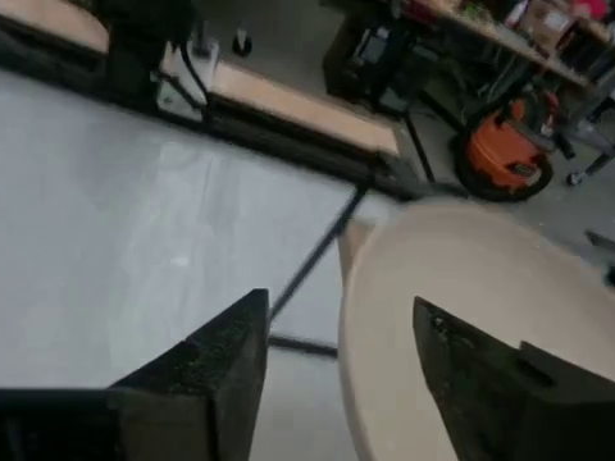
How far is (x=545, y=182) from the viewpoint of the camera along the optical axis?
7.894 ft

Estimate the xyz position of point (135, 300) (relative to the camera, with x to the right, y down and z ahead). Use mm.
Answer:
(-125, 50, 294)

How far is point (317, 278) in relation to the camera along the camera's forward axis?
382 mm

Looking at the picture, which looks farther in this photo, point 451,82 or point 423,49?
point 451,82

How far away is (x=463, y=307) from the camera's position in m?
0.22

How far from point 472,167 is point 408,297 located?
8.197 ft

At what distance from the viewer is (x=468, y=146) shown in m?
2.54

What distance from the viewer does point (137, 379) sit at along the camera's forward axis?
6.1 centimetres

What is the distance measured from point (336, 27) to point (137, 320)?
328.8cm

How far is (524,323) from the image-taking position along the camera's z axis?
0.771 feet

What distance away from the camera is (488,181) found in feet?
8.03

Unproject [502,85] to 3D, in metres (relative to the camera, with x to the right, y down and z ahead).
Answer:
(1.384, -1.033, 2.977)

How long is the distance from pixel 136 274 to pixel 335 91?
2.38 m

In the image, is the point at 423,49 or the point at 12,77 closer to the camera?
the point at 12,77

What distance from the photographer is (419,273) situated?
0.21 m

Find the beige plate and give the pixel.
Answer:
(486, 319)

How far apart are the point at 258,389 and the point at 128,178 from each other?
31.9 centimetres

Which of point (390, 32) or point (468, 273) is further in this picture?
point (390, 32)
